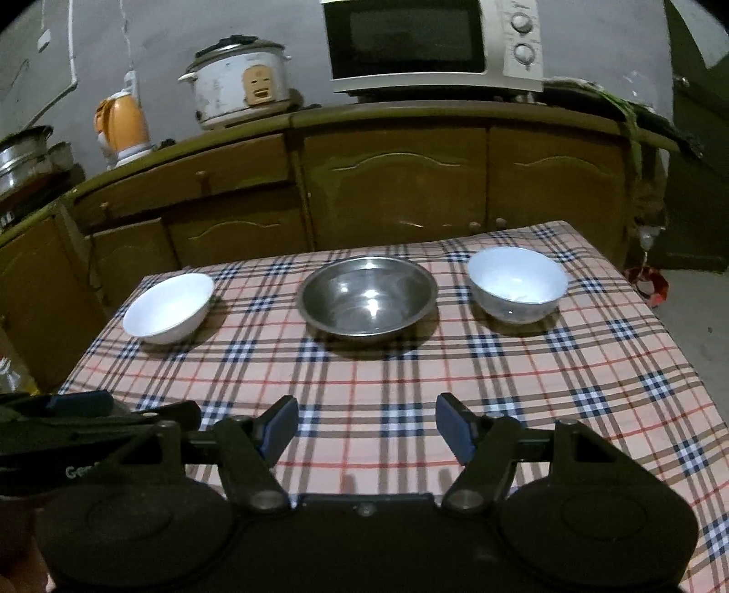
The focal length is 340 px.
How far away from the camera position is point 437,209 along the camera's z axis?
2.198 feet

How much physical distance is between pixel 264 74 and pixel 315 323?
72.2cm

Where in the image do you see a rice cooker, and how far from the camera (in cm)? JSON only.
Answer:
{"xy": [241, 84], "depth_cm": 65.4}

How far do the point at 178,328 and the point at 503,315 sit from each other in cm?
40.0

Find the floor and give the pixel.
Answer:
(697,315)

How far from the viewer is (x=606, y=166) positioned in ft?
1.795

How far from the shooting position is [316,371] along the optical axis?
1.232ft

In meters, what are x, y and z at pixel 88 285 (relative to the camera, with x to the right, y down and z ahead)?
(-0.921, -0.113, 0.843)

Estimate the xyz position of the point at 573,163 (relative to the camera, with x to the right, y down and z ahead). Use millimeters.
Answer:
(437, -329, 561)

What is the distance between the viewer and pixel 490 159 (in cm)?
59.2

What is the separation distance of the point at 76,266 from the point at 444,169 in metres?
1.110

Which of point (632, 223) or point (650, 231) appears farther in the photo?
point (650, 231)

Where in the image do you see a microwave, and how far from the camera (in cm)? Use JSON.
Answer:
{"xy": [433, 46], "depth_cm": 52.0}

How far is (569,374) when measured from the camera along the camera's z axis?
327 mm

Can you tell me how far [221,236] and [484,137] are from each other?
2.076 feet

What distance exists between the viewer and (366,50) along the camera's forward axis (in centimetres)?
54.2

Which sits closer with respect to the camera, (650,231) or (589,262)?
(589,262)

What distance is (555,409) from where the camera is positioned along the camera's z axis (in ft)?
0.964

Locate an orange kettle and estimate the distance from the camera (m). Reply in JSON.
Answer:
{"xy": [120, 127], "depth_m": 0.671}

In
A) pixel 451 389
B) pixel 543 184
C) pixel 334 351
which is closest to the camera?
pixel 451 389

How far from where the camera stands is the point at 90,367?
39.9 centimetres
